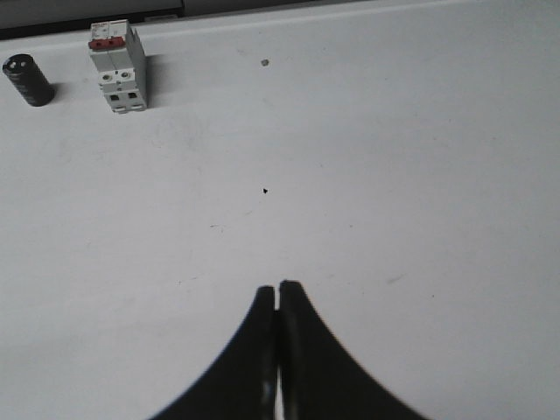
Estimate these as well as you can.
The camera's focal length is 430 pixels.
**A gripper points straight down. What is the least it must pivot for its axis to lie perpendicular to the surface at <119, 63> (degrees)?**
88

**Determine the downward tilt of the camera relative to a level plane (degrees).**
61

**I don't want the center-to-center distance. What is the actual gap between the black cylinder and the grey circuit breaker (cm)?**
6

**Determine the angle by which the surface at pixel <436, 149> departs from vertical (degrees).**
90

